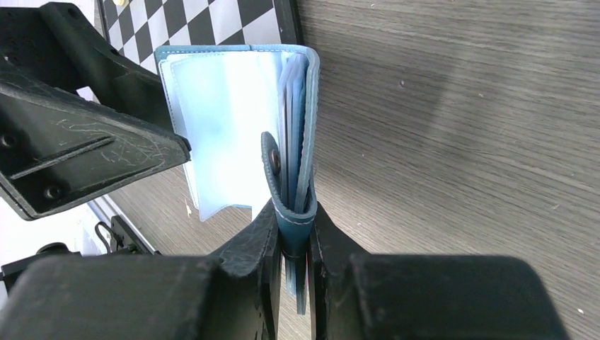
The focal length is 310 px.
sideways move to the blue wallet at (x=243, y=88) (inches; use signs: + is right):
-1.1
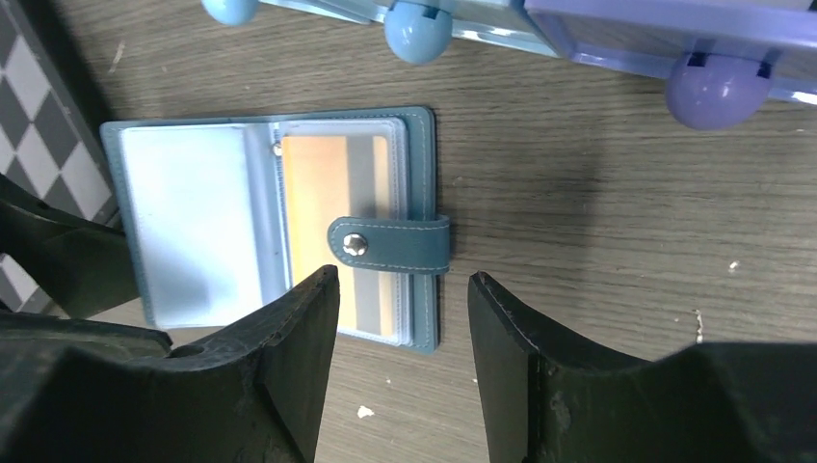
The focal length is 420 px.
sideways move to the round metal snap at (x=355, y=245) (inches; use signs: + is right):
-0.7
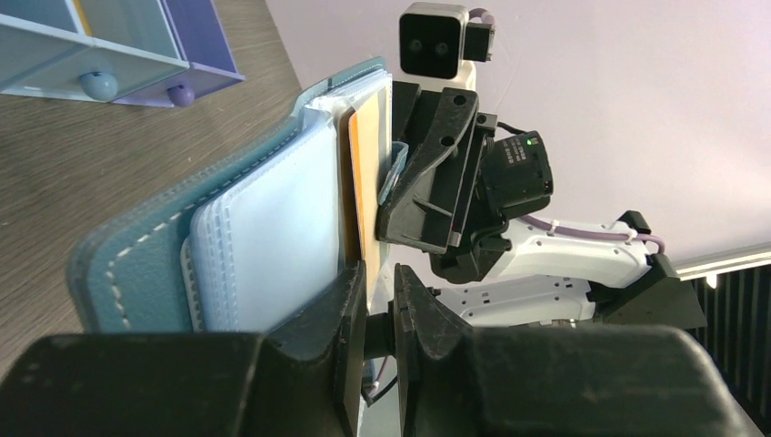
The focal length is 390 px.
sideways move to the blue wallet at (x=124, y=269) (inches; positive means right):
-1.6
